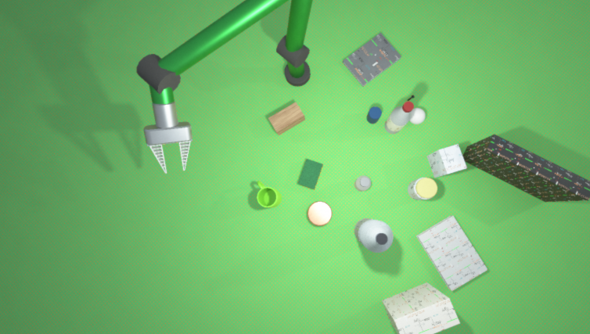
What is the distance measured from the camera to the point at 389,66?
1216 millimetres

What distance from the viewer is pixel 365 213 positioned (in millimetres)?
1158

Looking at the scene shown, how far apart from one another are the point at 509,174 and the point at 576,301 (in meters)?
0.475

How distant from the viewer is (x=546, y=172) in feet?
3.076

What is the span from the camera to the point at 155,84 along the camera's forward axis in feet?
2.771

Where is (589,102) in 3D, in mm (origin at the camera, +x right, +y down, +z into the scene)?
(1037, -228, 1135)

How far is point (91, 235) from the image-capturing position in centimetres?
123.7

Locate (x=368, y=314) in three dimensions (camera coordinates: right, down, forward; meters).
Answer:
(0.247, 0.496, 1.115)

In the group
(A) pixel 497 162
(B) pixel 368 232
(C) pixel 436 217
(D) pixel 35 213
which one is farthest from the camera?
(D) pixel 35 213

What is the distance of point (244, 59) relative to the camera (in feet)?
4.170

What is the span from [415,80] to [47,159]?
1.401 m

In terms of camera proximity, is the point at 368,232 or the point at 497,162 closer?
the point at 368,232

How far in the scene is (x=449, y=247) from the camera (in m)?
1.095

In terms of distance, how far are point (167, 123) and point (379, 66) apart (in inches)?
29.78

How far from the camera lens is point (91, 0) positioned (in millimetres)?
1361

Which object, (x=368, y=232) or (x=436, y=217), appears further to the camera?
(x=436, y=217)

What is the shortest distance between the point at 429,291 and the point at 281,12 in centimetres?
111.6
